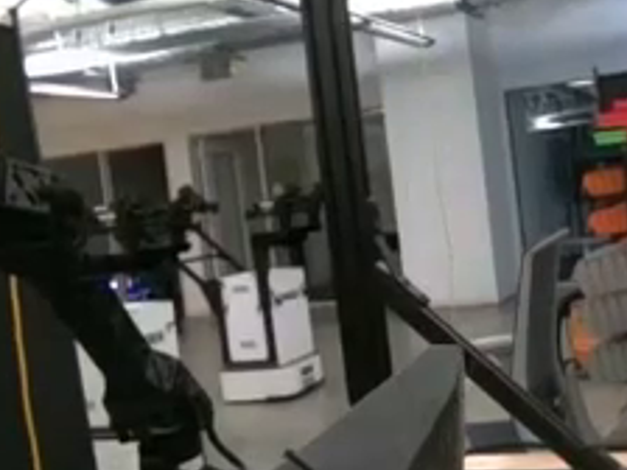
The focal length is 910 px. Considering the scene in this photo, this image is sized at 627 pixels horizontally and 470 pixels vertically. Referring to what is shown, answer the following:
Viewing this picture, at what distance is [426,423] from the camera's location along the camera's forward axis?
8.1 cm

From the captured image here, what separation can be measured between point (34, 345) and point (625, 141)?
5.622 ft

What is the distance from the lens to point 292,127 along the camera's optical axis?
5.017 metres

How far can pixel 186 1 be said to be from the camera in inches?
200.68

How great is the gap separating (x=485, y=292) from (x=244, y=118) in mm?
1628

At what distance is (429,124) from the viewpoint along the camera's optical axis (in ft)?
17.042

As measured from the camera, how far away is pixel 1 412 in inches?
98.52

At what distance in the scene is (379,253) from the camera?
824mm

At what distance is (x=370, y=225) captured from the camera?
0.826 m

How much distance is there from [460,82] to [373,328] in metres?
4.480

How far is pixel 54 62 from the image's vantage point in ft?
17.604

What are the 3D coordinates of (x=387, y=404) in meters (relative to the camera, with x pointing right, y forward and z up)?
(0.007, 0.087, -0.016)

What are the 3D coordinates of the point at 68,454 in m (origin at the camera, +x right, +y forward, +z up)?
(-0.626, 2.586, -0.581)

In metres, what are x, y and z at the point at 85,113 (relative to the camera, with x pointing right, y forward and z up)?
(-1.221, 5.391, 0.678)

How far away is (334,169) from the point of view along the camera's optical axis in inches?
32.46
